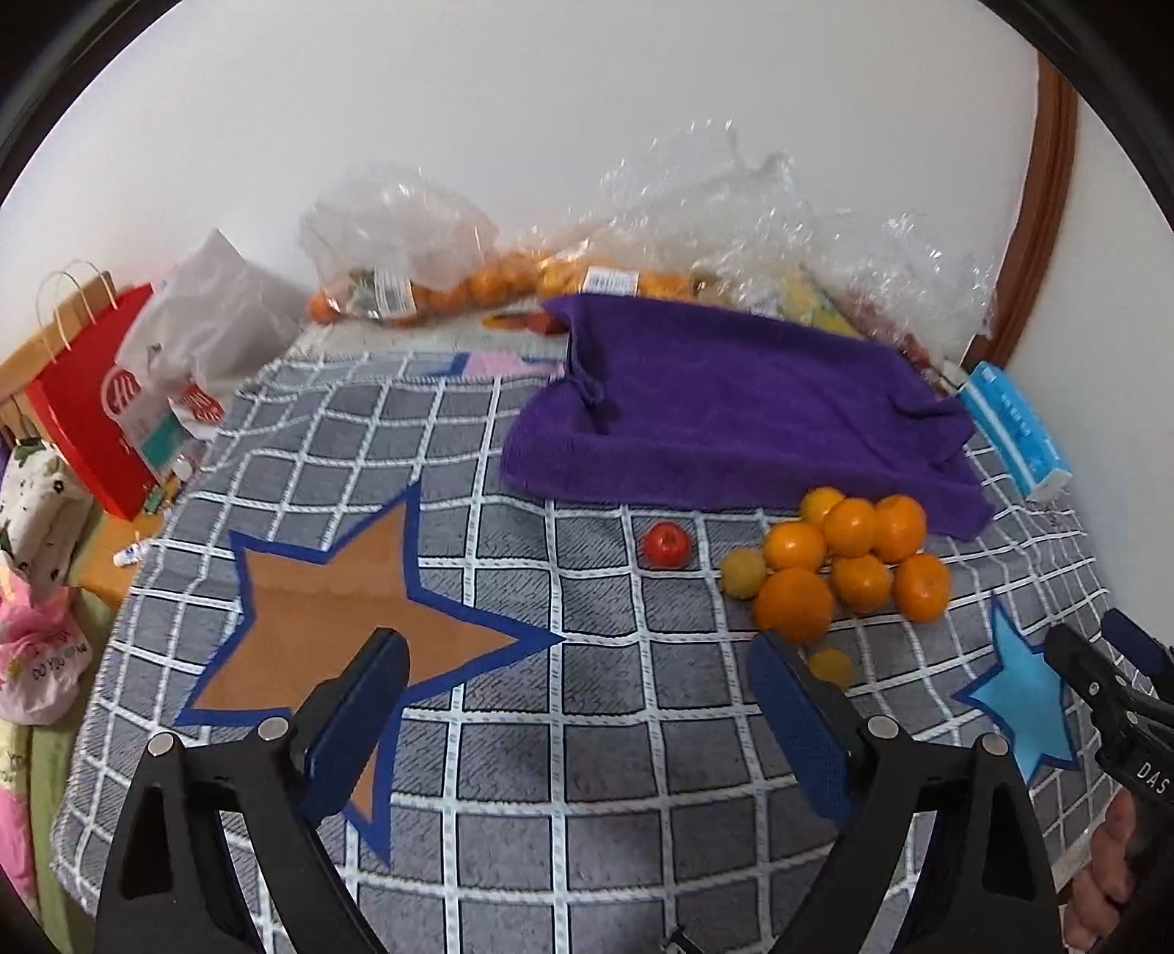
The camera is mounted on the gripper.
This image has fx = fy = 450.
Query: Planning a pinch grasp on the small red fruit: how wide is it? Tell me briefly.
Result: Best guess: 0.026 metres.
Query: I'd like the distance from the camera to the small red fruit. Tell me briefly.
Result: 0.224 metres from the camera.
